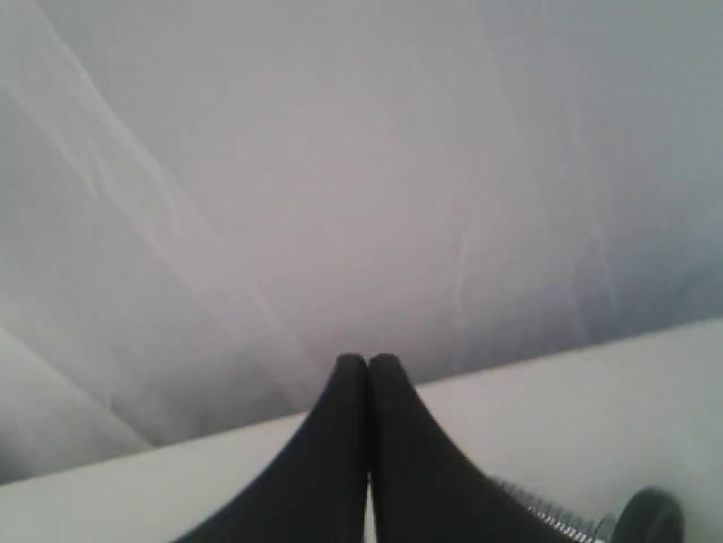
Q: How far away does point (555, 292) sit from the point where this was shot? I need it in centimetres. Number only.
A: 52.8
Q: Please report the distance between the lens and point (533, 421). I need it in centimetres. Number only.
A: 47.6
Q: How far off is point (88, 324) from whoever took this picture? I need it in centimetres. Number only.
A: 57.9
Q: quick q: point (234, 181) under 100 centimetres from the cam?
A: Yes.
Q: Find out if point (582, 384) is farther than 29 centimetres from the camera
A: Yes.
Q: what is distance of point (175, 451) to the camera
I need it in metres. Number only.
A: 0.598
